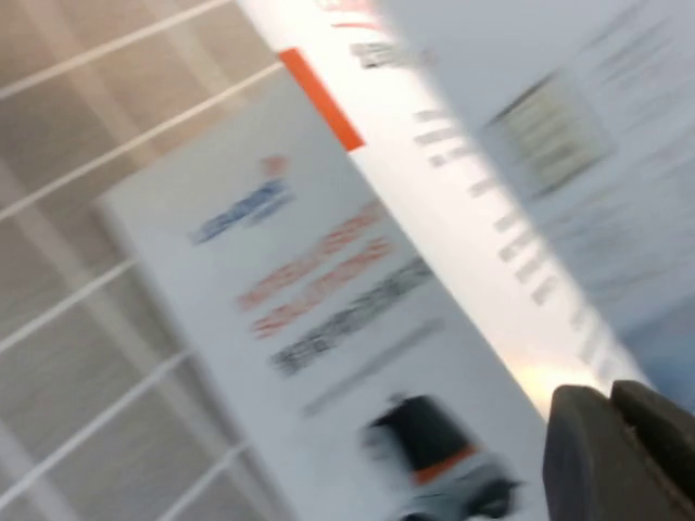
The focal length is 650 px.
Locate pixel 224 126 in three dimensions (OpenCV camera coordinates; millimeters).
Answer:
(-59, -71, 324)

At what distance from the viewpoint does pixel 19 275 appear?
255 mm

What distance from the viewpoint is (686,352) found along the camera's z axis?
320 mm

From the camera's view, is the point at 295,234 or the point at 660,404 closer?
the point at 660,404

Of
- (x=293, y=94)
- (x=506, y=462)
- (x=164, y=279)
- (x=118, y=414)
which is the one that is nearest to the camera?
(x=118, y=414)

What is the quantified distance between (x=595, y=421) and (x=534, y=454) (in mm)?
246

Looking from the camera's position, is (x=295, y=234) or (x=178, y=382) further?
(x=295, y=234)

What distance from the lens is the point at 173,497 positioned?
247 mm

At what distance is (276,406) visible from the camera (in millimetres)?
277

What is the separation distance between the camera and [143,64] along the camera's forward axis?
0.318 m

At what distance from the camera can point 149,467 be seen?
24.7cm

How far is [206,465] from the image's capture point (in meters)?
0.257

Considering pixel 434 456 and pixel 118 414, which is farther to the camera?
pixel 434 456

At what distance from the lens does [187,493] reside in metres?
0.250

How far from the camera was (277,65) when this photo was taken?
1.167 feet

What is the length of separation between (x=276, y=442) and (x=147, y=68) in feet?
0.613

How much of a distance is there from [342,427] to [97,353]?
0.348 feet

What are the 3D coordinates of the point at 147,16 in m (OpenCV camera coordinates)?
(-0.098, -0.126, 0.329)

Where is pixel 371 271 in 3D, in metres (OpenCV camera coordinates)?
(0.014, 0.001, 0.328)

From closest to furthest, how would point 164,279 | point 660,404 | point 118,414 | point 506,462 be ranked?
point 660,404 < point 118,414 < point 164,279 < point 506,462

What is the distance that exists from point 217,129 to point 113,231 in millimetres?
77

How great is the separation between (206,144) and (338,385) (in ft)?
0.429
